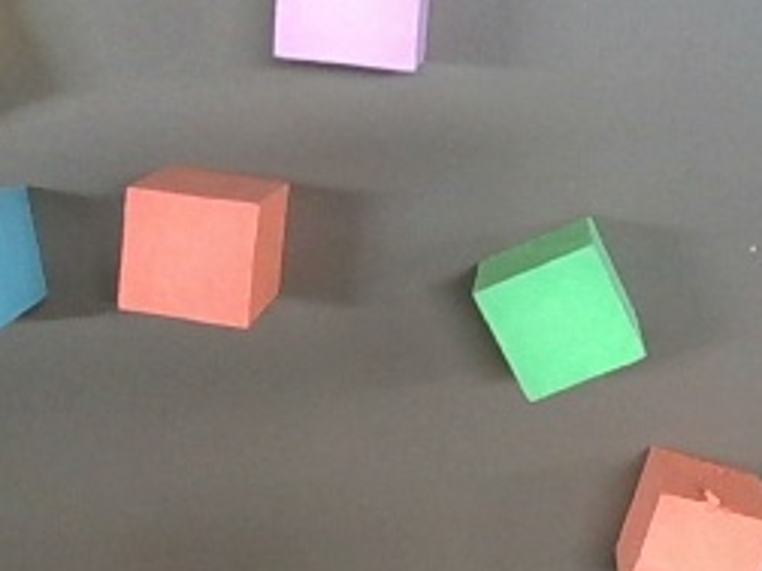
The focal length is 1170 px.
Question: Turn this photo 90° to the right: does the orange block at <700, 530> end up below or above the green cube at <551, 297>?
Answer: Below

Question: As a shutter curtain closes across the frame starting from the right, which is hidden last, the orange block at <700, 530> or the green cube at <551, 297>?
Answer: The green cube

